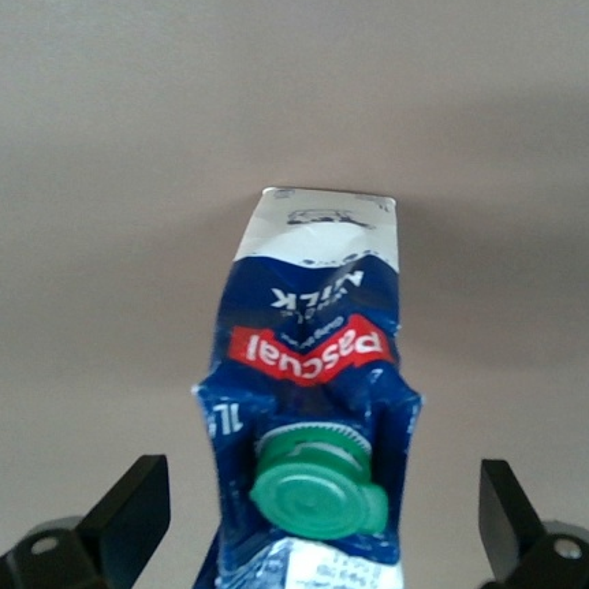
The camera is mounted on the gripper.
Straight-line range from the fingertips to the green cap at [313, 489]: 3 centimetres.
